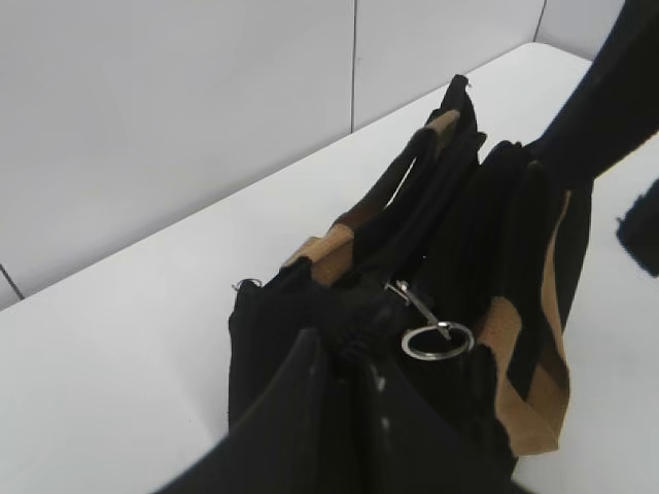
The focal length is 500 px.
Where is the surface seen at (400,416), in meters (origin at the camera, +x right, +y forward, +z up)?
(0.011, 0.081, -0.029)

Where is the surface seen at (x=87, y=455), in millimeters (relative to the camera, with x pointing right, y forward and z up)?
(-170, 352, -154)

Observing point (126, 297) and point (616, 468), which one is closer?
point (616, 468)

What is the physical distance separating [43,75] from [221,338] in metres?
0.242

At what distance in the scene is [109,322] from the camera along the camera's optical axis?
1.415 feet

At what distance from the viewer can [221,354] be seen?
0.407 meters

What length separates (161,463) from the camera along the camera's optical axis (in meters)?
0.346

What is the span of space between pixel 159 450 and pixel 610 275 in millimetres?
394

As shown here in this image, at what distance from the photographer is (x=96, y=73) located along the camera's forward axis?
40.4cm

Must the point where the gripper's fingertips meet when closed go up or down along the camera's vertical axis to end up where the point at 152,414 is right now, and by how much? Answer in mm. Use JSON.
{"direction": "down", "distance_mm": 100}

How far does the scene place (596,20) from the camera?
767 mm

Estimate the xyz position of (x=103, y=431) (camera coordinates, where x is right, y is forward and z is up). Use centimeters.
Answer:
(-16.3, 36.3, -14.2)

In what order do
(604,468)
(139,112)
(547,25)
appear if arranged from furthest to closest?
(547,25)
(139,112)
(604,468)

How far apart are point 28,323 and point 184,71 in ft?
0.836

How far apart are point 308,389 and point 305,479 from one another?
0.025 m

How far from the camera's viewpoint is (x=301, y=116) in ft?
1.902

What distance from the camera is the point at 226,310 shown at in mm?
438

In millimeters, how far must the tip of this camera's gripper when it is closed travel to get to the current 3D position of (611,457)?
304

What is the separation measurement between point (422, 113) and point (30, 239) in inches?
18.23

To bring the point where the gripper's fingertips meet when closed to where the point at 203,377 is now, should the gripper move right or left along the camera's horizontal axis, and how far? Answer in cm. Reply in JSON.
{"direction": "left", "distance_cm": 10.2}

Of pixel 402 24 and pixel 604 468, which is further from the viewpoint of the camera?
pixel 402 24

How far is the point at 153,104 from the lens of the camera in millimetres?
452

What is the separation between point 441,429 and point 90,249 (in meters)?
0.476

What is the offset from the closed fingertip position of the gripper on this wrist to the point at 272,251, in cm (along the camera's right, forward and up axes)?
(-6.0, 36.6, 1.4)

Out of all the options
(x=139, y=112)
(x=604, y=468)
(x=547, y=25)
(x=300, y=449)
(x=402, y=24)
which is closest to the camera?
(x=300, y=449)

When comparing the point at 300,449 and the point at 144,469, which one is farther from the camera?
the point at 144,469

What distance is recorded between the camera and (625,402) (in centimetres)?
36.3
